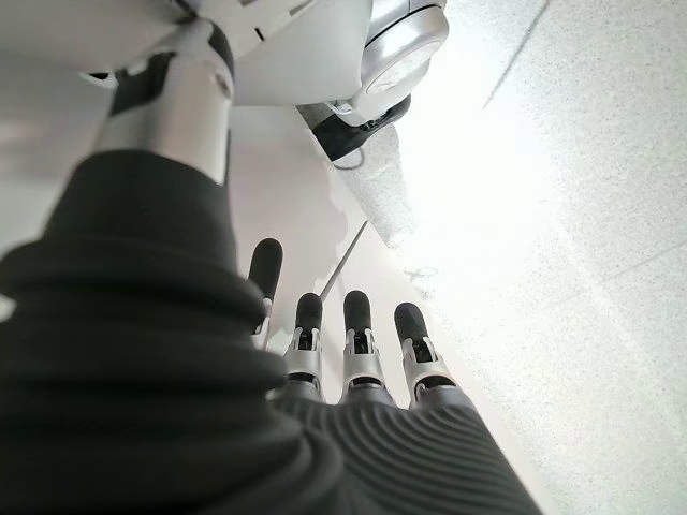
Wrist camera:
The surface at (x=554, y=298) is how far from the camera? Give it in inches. about 21.8 inches
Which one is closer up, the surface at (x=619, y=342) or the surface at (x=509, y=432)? the surface at (x=619, y=342)
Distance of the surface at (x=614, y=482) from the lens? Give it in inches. about 22.6 inches
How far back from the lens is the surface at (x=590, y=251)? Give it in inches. about 20.5 inches
